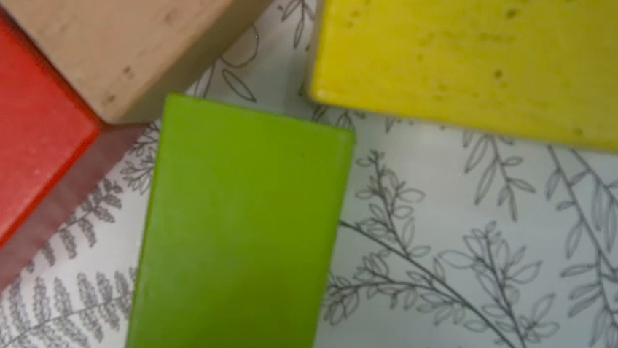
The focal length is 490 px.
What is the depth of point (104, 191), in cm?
10.8
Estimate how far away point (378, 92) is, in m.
0.072
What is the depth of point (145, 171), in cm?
10.7
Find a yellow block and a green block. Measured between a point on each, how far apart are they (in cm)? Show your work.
Yellow block: pixel (530, 23), depth ~ 7.0 cm
Green block: pixel (248, 172), depth ~ 7.4 cm
Gap in the image plane ~ 4.5 cm
Depth gap = 7.4 - 7.0 = 0.4 cm
Distance = sqrt(gap in the image plane**2 + depth gap**2) = sqrt(4.5**2 + 0.4**2) = 4.5 cm
